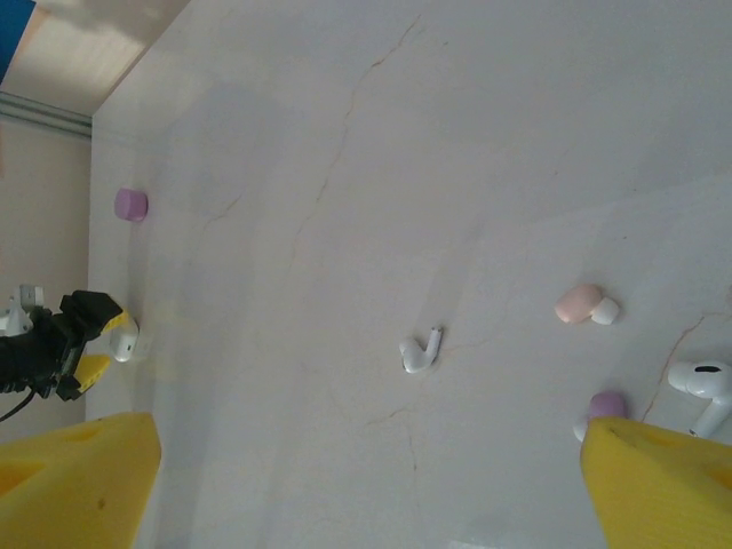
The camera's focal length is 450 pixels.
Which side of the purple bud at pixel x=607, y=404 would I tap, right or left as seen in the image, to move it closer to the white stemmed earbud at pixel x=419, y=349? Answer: right
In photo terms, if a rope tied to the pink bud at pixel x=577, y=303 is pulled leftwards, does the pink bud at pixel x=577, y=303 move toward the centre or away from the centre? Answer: toward the centre
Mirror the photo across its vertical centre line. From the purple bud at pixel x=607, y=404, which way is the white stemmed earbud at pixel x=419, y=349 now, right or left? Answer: right
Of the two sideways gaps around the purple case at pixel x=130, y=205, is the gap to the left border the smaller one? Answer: yes
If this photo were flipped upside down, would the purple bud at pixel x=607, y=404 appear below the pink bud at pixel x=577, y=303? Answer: no
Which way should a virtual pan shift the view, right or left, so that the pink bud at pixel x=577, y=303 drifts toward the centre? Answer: right
